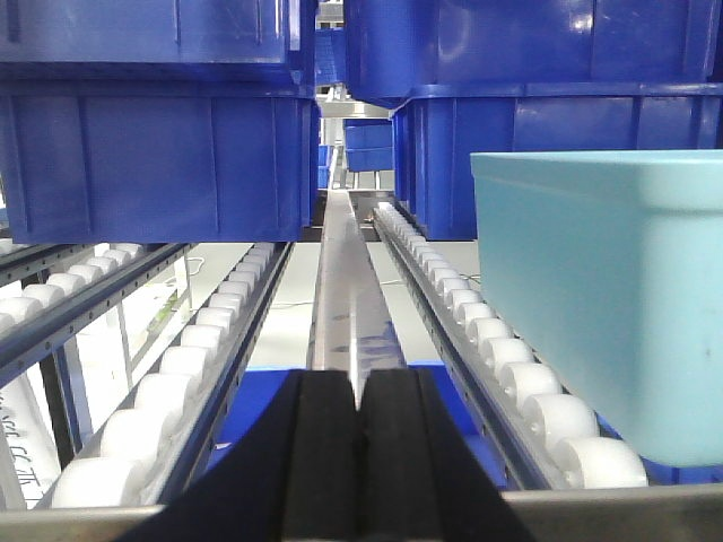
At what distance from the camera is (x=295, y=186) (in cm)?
62.1

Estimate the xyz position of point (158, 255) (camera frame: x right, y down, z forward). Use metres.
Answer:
(-0.234, 0.012, 0.689)

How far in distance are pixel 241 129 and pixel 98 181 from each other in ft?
0.527

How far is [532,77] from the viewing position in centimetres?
66.1

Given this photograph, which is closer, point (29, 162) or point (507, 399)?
point (507, 399)

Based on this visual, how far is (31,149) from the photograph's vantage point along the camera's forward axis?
1.901 ft

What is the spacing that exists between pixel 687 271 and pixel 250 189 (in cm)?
47.7

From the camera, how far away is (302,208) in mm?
641

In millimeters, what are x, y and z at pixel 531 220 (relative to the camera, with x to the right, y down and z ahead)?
(107, -15, 327)

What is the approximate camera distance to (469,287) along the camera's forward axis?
1.548 ft

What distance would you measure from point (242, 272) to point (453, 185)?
0.825ft

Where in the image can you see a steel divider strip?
(345,282)

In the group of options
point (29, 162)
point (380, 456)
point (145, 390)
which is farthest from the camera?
point (29, 162)

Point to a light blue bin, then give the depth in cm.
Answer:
(599, 293), 24.5 cm

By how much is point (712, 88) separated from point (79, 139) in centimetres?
65.6

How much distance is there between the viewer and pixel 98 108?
57.7cm

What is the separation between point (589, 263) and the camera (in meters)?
0.253

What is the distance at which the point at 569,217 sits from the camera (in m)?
0.271

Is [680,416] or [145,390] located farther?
[145,390]
